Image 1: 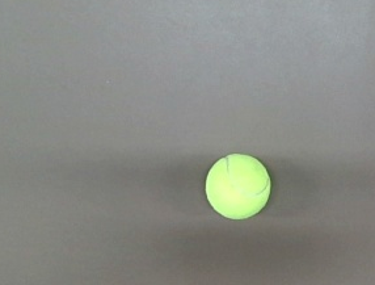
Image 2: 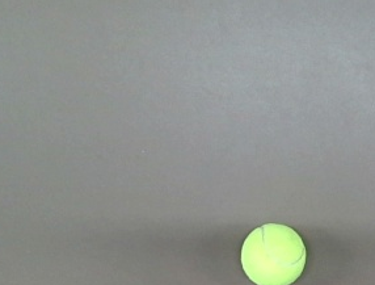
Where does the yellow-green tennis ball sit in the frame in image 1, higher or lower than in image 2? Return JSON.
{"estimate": "higher"}
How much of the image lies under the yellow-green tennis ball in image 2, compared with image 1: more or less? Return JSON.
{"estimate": "less"}
